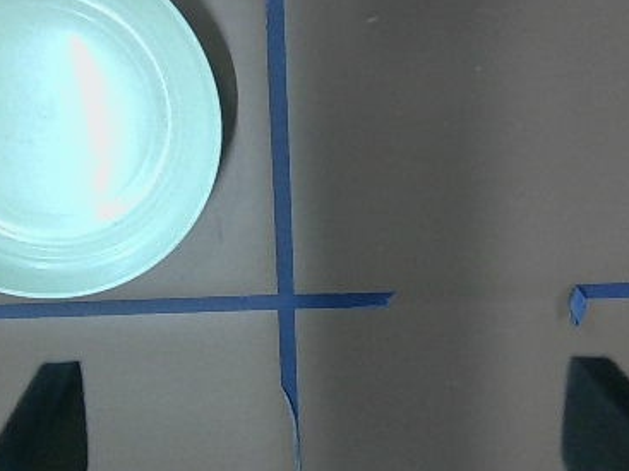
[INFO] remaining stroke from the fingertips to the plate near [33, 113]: 11 inches
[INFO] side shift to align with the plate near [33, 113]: 6 inches to the left
